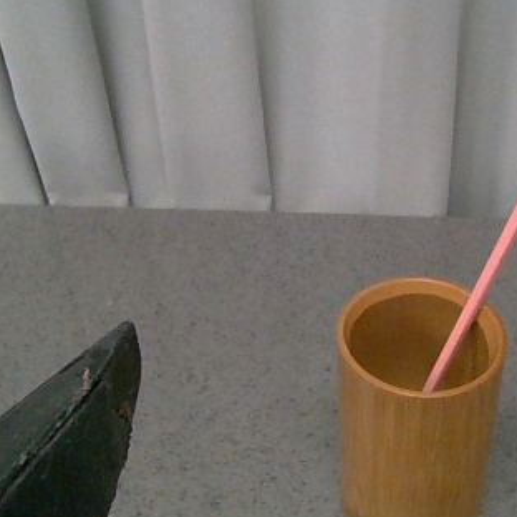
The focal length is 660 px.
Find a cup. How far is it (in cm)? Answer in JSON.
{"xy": [415, 444], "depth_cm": 30.1}
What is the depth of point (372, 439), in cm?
31.2
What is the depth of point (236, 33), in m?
0.550
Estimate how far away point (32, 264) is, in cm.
57.2
